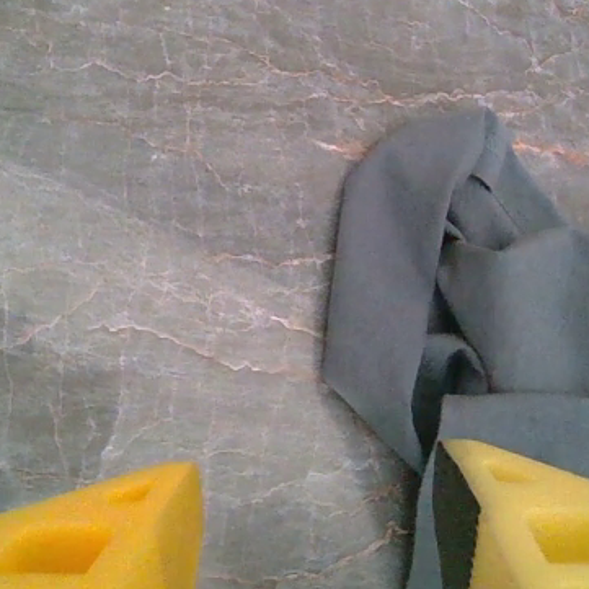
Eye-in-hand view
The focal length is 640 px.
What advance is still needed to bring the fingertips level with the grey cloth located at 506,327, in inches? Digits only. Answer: 5.6
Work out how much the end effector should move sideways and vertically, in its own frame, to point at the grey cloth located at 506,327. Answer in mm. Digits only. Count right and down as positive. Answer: 74, 69
